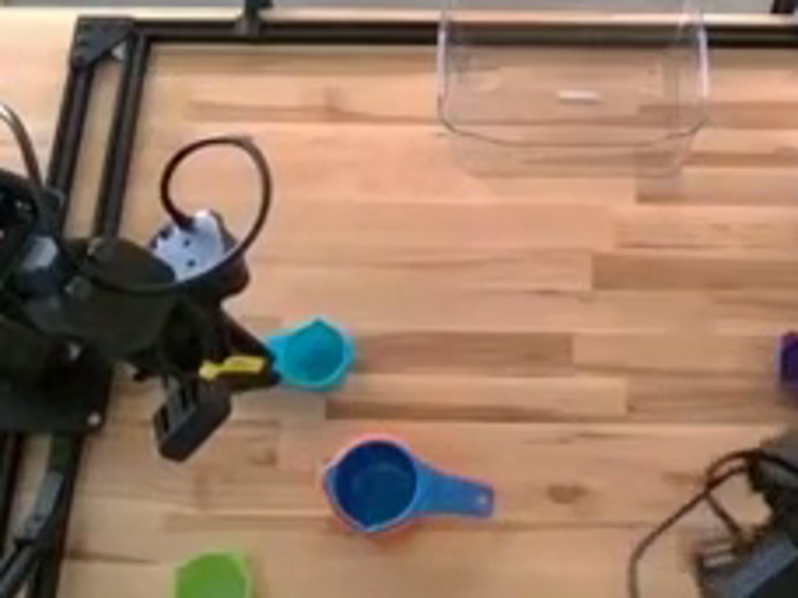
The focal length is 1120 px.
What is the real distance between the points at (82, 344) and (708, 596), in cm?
47.5
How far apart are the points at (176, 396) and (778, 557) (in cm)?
39.9
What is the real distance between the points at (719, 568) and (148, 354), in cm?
43.6
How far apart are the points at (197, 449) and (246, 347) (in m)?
0.116
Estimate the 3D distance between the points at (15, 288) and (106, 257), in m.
0.062
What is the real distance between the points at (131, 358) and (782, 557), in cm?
44.0
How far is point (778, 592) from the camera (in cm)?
70.4
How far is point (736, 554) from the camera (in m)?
0.829
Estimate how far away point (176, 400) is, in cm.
69.1
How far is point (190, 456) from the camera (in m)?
0.695
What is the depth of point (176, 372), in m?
0.715
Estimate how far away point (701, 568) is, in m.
0.828
